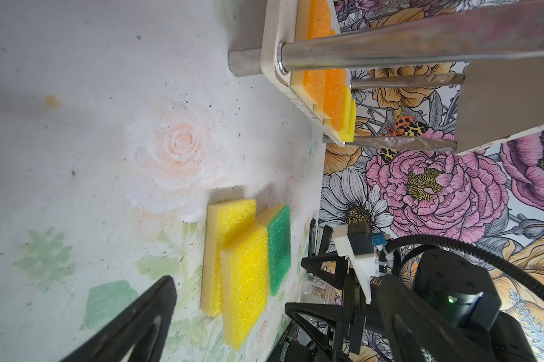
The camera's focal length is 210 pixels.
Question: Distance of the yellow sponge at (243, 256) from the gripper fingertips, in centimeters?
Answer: 14.1 centimeters

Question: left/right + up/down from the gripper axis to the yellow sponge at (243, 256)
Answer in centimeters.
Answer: 3.9 centimeters left, then 9.2 centimeters down

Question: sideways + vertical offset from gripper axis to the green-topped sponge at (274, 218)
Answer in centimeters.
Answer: 0.7 centimeters left, then 10.4 centimeters down

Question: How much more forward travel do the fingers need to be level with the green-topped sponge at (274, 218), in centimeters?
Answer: 17.6 centimeters

